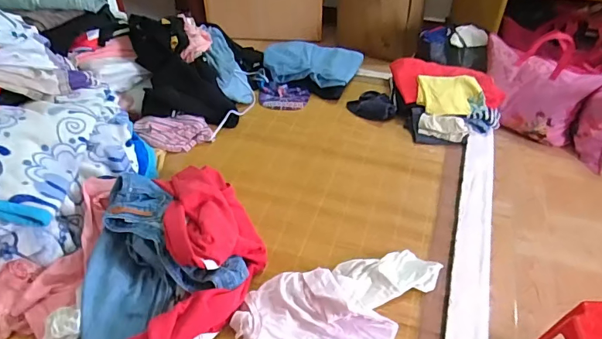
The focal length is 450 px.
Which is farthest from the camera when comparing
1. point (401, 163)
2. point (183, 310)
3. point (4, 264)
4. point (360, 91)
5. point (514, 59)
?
point (514, 59)

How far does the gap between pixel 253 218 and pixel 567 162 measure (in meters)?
1.532

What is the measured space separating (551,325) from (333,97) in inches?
37.52

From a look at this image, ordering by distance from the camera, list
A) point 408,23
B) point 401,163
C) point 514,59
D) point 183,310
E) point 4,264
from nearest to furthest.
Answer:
point 183,310 → point 4,264 → point 401,163 → point 514,59 → point 408,23

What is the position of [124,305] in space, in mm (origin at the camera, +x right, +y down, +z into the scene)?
(-331, 255, 838)

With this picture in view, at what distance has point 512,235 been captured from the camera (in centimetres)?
172.7

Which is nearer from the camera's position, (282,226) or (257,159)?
(282,226)

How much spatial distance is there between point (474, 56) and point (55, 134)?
1803 mm

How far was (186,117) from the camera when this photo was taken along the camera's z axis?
4.200 feet

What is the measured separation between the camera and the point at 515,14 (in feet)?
6.892

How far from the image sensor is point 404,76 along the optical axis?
1.383 m

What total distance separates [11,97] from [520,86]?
6.178ft

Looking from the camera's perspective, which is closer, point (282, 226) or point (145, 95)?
point (282, 226)

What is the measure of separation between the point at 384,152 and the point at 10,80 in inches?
36.35

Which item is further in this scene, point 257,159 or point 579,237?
point 579,237

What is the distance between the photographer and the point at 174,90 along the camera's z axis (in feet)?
4.196

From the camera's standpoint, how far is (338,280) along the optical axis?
2.928 ft

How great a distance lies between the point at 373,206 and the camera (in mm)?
1079

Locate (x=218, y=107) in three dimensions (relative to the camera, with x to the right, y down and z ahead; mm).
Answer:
(-237, -179, 1283)

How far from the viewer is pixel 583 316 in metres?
1.081

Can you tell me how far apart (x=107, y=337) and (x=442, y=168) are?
0.856 meters

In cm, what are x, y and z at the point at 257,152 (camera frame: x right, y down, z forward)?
(-12.0, -4.6, 122.5)

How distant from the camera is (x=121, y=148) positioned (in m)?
1.048
